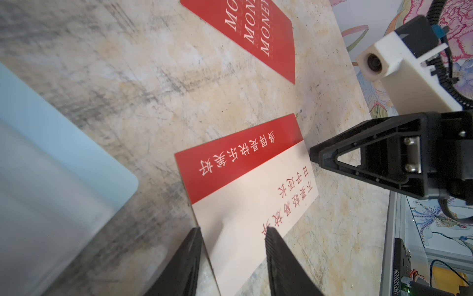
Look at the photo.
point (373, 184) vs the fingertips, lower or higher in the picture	Higher
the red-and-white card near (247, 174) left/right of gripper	Right
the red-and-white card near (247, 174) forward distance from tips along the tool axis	4.5 cm
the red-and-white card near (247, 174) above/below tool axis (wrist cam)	Up: 0.9 cm
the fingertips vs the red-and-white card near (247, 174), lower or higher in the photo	Lower
